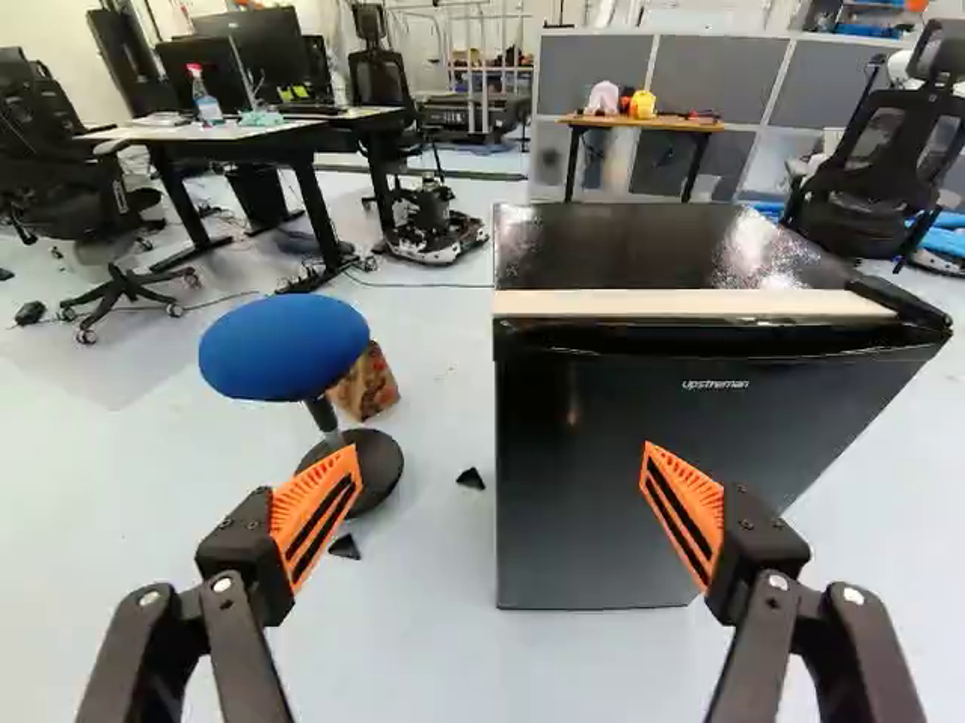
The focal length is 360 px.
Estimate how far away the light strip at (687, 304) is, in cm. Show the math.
Real size ≈ 41.3 cm
Endpoints: (493, 306), (879, 304)
Size in pixels = √((879 - 493)² + (306 - 304)²) = 386 px
Depth = focal length · real size / size in pixels = 360 · 41.3 / 386 = 38.5 cm
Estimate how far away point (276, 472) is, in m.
1.13
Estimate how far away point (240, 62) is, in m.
1.52
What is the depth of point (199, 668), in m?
0.74
